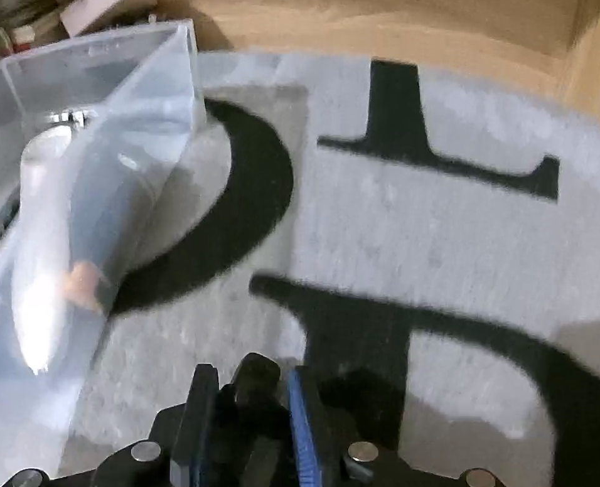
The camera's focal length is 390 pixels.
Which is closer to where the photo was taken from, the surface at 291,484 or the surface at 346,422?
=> the surface at 346,422
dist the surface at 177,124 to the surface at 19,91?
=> 14.8 cm
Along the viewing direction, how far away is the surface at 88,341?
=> 13.9 cm
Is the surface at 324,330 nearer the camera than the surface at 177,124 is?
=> yes
